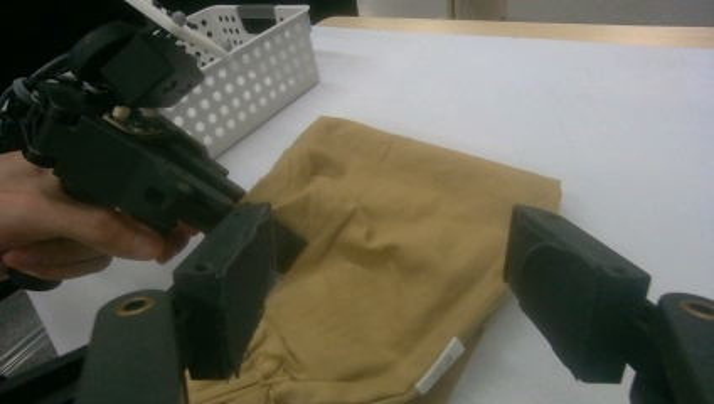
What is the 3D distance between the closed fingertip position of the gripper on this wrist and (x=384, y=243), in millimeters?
105

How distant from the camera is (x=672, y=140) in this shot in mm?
257

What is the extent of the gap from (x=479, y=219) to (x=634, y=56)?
271 millimetres

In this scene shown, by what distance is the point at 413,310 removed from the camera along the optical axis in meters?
0.188

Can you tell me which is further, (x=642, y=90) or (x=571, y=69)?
(x=571, y=69)

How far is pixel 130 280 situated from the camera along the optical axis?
0.273 meters

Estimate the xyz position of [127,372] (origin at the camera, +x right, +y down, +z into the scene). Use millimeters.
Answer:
(-31, 23, 49)

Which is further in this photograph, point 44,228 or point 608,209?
point 608,209

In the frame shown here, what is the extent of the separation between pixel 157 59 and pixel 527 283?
0.168 m

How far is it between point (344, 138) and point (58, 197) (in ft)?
0.591

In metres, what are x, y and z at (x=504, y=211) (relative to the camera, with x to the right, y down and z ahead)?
(0.088, 0.006, 0.217)

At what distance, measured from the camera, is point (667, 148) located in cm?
25.2

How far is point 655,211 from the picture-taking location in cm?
21.9

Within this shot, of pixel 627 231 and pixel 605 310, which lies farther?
pixel 627 231

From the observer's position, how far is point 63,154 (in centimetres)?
15.7

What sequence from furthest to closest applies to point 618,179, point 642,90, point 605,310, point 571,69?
1. point 571,69
2. point 642,90
3. point 618,179
4. point 605,310

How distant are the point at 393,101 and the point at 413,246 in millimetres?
212

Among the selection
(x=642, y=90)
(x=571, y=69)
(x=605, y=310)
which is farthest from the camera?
(x=571, y=69)

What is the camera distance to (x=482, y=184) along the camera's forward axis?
9.12 inches

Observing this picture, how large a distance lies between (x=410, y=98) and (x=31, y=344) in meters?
1.308

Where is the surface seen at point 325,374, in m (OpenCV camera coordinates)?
(-0.015, 0.083, 0.176)

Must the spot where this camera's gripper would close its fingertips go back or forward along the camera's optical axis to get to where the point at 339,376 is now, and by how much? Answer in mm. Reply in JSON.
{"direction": "forward", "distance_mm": 62}

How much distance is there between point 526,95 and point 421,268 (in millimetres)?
225

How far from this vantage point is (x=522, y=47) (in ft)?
1.316

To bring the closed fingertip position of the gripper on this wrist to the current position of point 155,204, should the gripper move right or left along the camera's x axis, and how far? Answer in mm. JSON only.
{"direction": "left", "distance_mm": 100}

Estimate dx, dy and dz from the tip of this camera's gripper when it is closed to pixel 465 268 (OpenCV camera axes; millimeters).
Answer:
(49, 29, 81)

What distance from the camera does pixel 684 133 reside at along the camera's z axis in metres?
0.259
